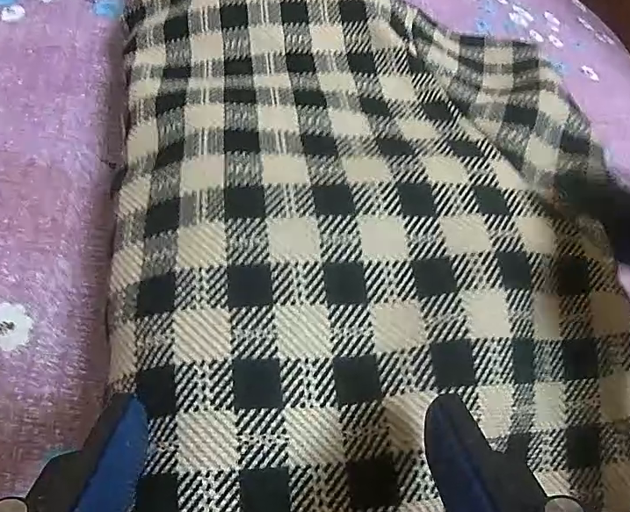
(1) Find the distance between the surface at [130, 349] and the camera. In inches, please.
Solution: Around 5.5 in.
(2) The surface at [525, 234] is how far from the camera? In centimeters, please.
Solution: Looks like 17.0 cm.
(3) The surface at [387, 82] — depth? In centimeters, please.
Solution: I'd estimate 22.4 cm.
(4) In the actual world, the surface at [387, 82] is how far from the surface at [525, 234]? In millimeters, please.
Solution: I get 94 mm.
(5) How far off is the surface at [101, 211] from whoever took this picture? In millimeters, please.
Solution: Somewhere near 223 mm.
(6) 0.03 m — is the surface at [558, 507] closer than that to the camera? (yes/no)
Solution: no
